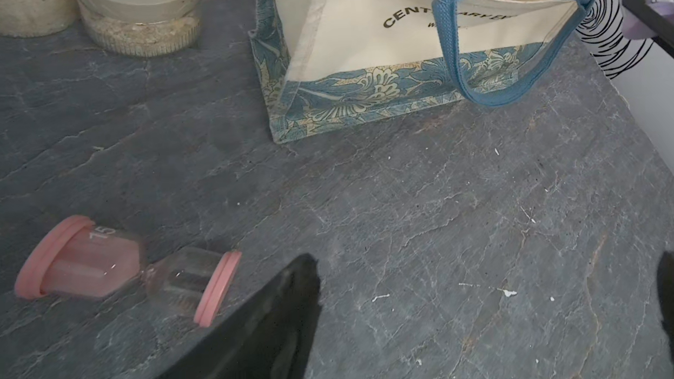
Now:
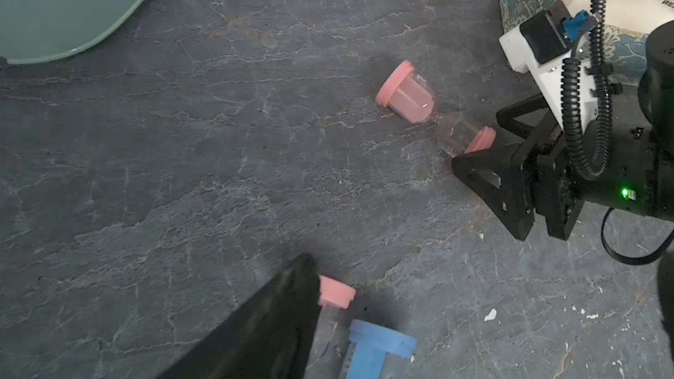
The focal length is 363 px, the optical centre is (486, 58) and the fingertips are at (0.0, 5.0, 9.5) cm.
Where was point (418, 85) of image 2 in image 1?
[93, 245]
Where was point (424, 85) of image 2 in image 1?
[107, 239]
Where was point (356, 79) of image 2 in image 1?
out of view
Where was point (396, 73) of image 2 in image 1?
[46, 243]
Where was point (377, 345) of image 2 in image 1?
out of view
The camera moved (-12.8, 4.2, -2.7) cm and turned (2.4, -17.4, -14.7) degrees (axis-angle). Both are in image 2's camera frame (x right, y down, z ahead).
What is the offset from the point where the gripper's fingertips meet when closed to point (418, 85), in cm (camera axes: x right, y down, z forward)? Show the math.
Same point in image 1: (93, 245)
Lens distortion: small
Corrected for the turn = (93, 245) rotated by (-2.4, 17.4, 14.7) degrees = (248, 147)
Parallax in x = 248 - 418 = -170 px
Pixels from centre = 248 - 486 = -238 px
Depth = (focal length * move right - pixels from centre * move ahead) / parallax = (363 * (-12.8) - (-238) * (-2.7)) / (-170) = (-4646.4 - 642.6) / (-170) = -5289 / (-170) = 31.1 cm
Right of the camera ≈ -5.8 cm
Down from the camera ≈ 2.1 cm
Offset = (right, down, depth) - fingertips = (-5.8, 2.1, 31.1) - (0.0, 5.0, 9.5) = (-5.8, -2.9, 21.6) cm
Would the fingertips close on that exact spot? no
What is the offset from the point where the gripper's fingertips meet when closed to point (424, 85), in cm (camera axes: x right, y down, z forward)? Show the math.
Same point in image 1: (107, 239)
Lens distortion: small
Corrected for the turn = (107, 239) rotated by (-2.4, 17.4, 14.7) degrees = (257, 146)
Parallax in x = 257 - 424 = -167 px
Pixels from centre = 257 - 486 = -229 px
Depth = (focal length * move right - pixels from centre * move ahead) / parallax = (363 * (-12.8) - (-229) * (-2.7)) / (-167) = (-4646.4 - 618.3) / (-167) = -5264.7 / (-167) = 31.5 cm
Right of the camera = (x - centre x) * depth / focal length = (424 - 486) * 31.5 / 363 = -5.4 cm
Down from the camera = (y - centre y) * depth / focal length = (85 - 58) * 31.5 / 363 = 2.3 cm
Offset = (right, down, depth) - fingertips = (-5.4, 2.3, 31.5) - (0.0, 5.0, 9.5) = (-5.4, -2.7, 22.0) cm
Would the fingertips close on that exact spot? no
